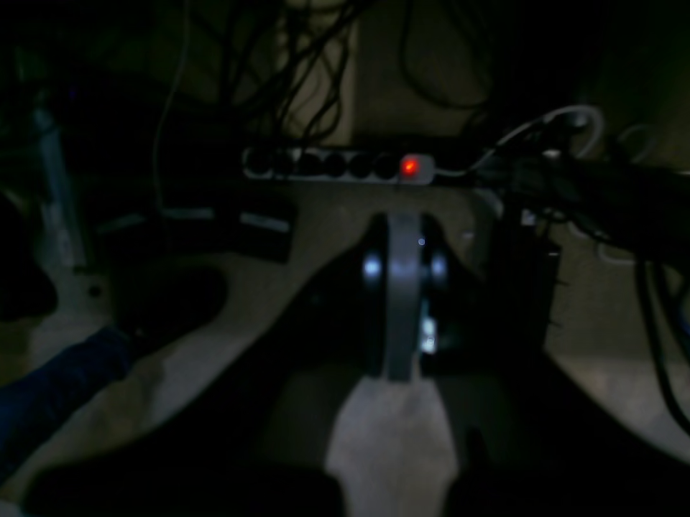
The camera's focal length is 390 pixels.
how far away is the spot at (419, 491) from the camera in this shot 91.1 cm
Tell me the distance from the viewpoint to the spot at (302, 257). 77.5 cm
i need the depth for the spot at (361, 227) 73.8 cm
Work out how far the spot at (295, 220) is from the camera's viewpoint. 75.4 cm
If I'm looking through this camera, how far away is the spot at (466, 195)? 68.5 cm
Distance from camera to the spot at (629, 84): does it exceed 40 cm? Yes
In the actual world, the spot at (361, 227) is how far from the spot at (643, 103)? 52.8 cm
